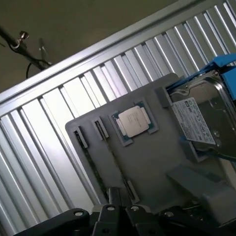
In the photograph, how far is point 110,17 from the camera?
4.012 feet

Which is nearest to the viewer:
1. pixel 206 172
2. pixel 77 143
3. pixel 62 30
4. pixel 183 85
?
pixel 183 85

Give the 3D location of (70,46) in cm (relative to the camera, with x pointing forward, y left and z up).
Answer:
(118.7, 29.6, 44.5)

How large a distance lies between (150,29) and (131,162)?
0.233m

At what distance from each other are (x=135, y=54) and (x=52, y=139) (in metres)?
0.203

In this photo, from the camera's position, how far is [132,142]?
32.2 cm

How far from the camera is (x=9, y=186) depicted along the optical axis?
0.310 metres

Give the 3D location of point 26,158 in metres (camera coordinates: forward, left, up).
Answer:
(0.313, 0.153, -0.068)

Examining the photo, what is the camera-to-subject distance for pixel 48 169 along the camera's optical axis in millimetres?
316

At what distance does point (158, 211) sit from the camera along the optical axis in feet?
1.052

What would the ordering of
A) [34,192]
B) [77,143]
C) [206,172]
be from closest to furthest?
[77,143] < [34,192] < [206,172]

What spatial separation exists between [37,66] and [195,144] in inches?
23.13

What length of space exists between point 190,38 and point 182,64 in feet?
0.162

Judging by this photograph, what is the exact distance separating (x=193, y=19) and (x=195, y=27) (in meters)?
0.016

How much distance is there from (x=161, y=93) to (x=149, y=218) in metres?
0.229

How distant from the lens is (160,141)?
0.327 meters

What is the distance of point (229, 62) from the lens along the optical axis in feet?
0.573

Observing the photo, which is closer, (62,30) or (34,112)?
(34,112)

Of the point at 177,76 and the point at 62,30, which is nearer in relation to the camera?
the point at 177,76

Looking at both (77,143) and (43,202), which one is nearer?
(77,143)

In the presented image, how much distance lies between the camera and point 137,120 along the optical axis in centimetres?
31.1

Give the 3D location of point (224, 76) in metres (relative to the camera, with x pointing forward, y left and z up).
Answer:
(0.178, -0.094, 0.037)

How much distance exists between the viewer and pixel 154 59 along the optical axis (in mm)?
340
